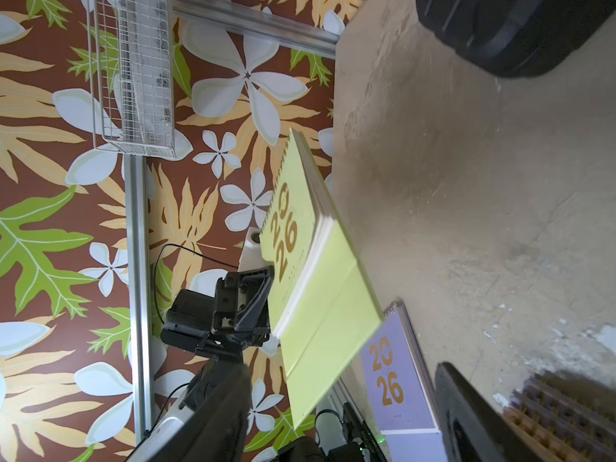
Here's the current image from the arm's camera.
Q: Can you tell me how I should move the hand, sideways, vertically and forward or back, to get to the black case at column 516, row 37 (cm)?
A: right: 10.3, then up: 11.5, then forward: 12.5
